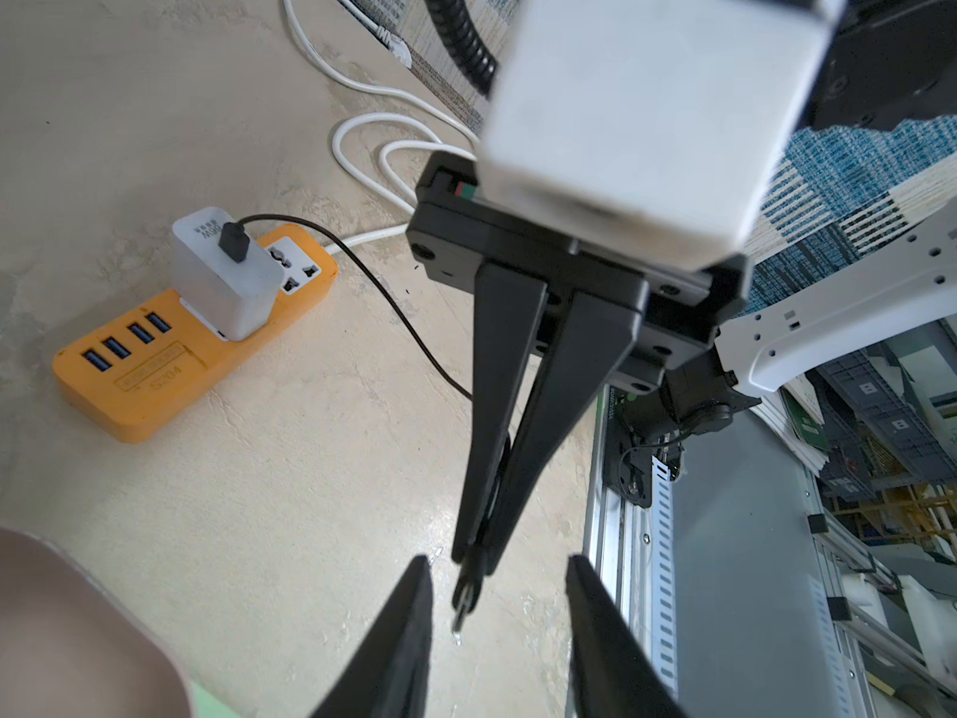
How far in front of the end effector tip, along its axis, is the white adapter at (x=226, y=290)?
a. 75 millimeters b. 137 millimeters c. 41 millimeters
b
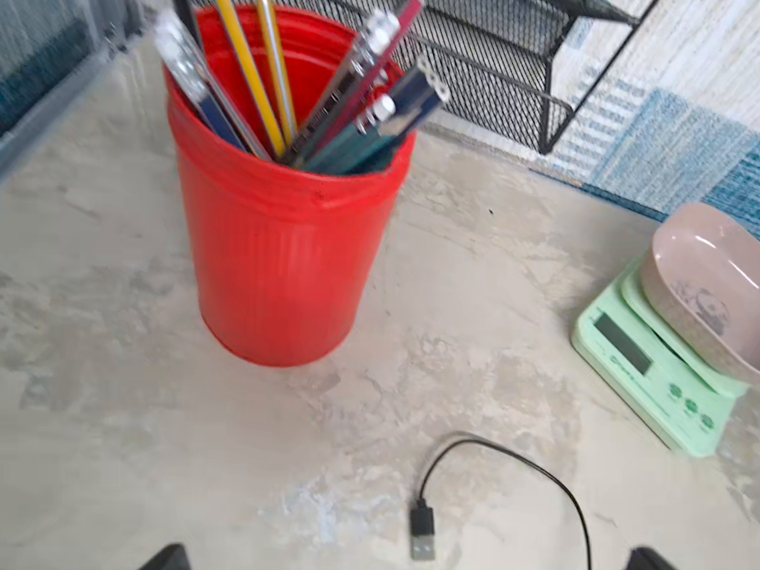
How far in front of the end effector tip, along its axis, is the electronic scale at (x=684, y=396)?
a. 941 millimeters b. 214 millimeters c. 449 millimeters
b
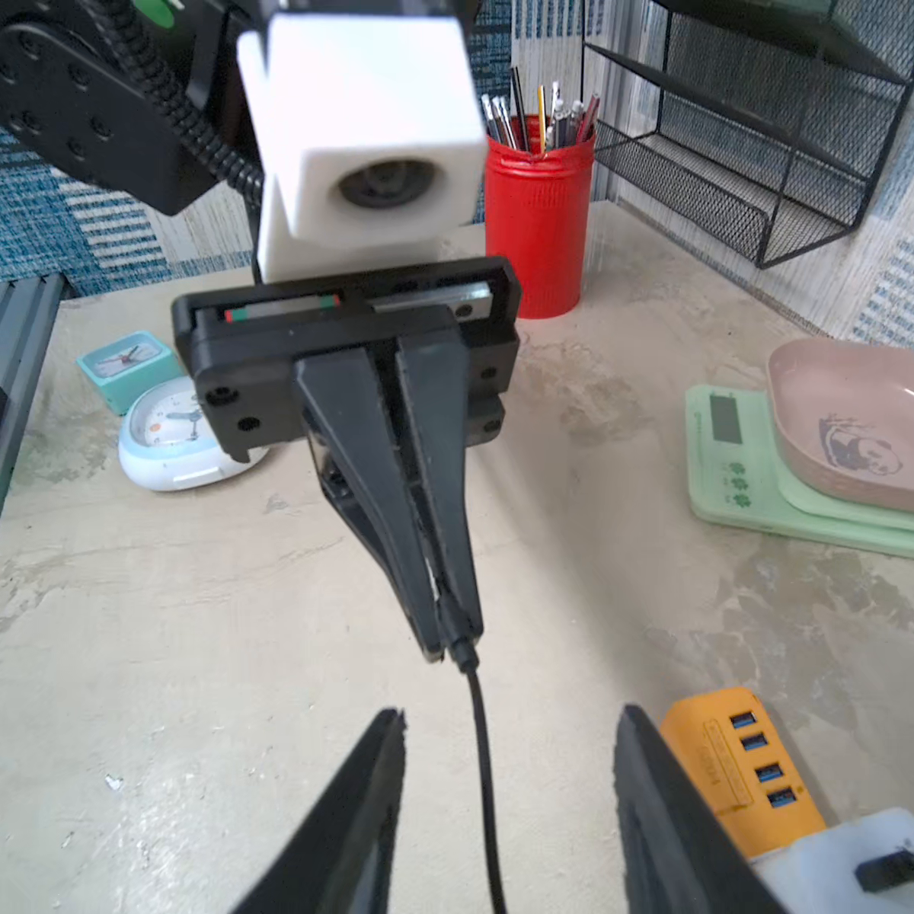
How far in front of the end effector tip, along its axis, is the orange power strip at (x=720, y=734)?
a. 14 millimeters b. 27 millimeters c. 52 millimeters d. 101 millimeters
d
